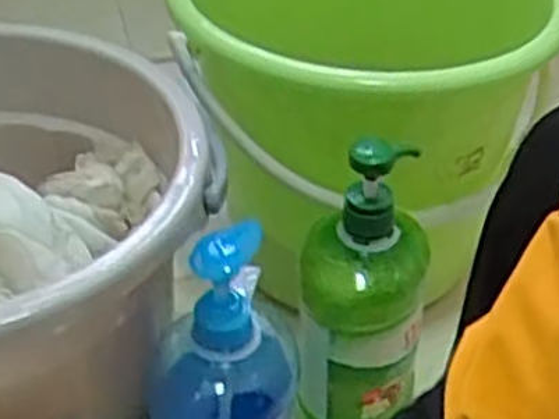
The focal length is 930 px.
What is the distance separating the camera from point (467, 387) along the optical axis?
0.264 metres

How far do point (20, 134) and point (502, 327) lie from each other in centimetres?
49.5

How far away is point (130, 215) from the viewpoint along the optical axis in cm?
64.6

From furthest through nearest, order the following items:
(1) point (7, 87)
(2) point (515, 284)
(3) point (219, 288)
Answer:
(1) point (7, 87) → (3) point (219, 288) → (2) point (515, 284)

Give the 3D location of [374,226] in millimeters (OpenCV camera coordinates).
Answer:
(64, 11, 623)

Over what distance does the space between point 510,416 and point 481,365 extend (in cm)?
1.9

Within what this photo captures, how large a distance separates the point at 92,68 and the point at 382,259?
242 mm

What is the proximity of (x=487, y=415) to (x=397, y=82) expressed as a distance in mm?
394

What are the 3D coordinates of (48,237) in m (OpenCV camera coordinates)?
(-0.142, 0.018, 0.591)

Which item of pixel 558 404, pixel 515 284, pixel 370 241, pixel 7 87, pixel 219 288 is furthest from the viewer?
pixel 7 87

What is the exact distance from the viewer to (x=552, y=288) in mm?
254

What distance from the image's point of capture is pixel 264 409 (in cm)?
58.2

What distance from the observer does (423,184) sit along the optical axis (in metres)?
0.716

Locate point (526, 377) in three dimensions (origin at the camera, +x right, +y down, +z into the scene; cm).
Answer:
(6.9, 4.7, 25.4)

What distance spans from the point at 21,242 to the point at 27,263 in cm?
1.3

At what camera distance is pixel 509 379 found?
0.258 metres

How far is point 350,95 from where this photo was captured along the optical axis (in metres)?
0.627

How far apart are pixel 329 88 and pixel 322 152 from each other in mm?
64

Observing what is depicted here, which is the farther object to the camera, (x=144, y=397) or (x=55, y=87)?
(x=55, y=87)

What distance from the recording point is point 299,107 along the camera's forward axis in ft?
2.101

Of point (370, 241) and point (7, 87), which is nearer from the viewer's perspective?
point (370, 241)

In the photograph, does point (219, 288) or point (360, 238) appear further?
point (360, 238)

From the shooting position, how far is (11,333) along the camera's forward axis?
1.529 ft
